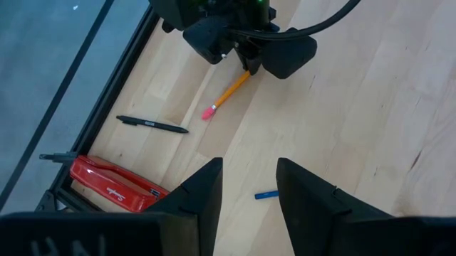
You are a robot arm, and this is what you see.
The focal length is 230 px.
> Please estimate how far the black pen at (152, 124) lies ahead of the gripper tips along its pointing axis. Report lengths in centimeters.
Roughly 28.3 centimeters ahead of the tips.
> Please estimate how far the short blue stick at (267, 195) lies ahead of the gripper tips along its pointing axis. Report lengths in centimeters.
Roughly 18.7 centimeters ahead of the tips.
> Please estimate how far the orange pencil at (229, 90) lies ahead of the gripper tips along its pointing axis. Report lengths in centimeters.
Roughly 28.6 centimeters ahead of the tips.
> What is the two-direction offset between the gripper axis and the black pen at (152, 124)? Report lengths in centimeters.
Move the gripper 14.7 centimeters to the left and 7.3 centimeters down.
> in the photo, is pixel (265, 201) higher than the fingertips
No.
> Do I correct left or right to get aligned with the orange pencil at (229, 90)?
I'd say left.
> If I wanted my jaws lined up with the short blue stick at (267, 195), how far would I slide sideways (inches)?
I'd say 1.7 inches to the right.
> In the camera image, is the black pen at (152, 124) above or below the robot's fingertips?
The black pen at (152, 124) appears above the robot's fingertips in the camera image.
